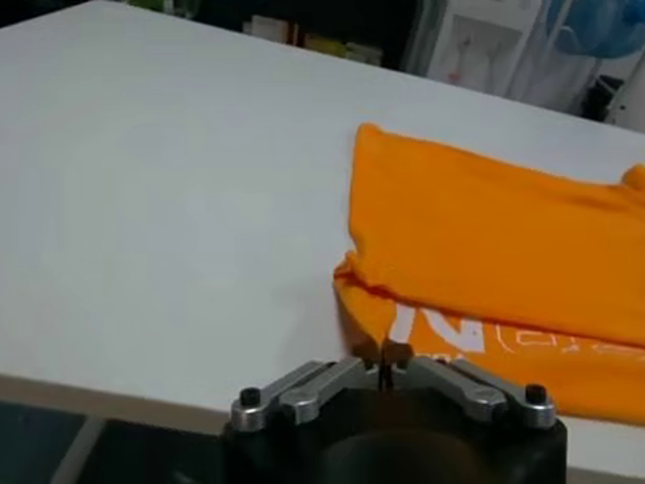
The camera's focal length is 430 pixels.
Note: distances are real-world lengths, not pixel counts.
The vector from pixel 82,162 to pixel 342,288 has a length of 0.227 metres.
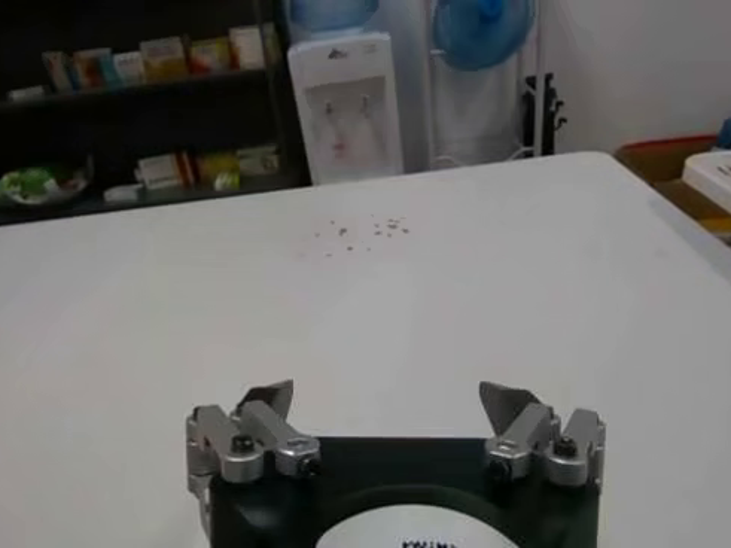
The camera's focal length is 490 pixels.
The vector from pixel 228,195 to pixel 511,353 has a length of 1.486 metres.
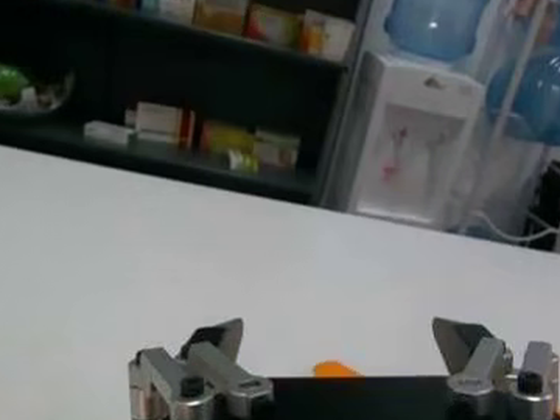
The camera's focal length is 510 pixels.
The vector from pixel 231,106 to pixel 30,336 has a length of 1.483 metres.
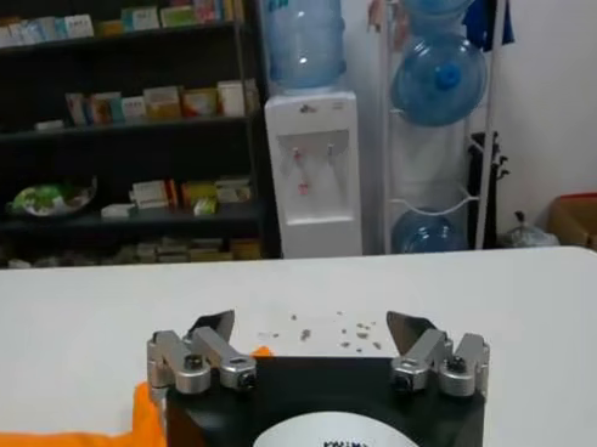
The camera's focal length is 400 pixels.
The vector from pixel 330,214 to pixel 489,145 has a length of 0.580 metres.
